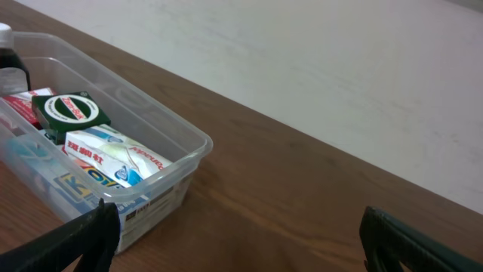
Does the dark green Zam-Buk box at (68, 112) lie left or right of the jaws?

Easy: left.

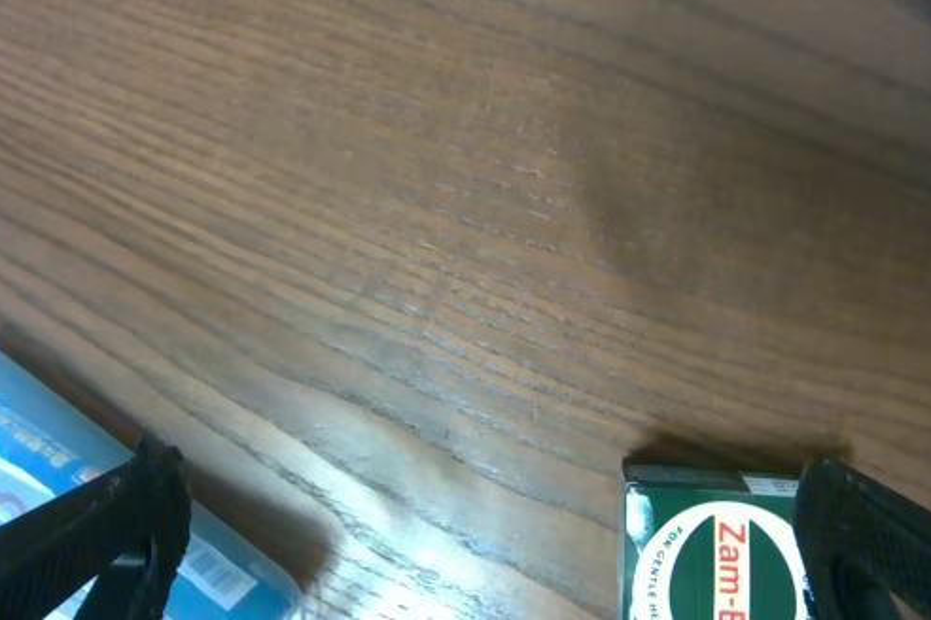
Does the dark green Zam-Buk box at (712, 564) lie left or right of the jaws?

Easy: right.

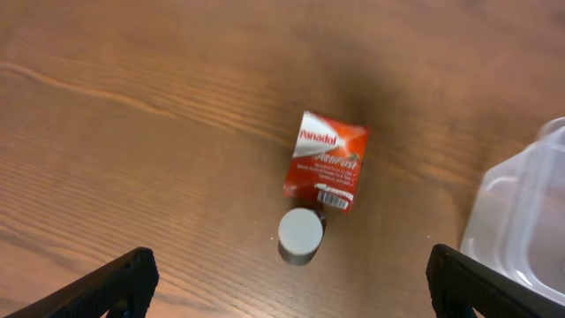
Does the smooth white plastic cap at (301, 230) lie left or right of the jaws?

Easy: right.

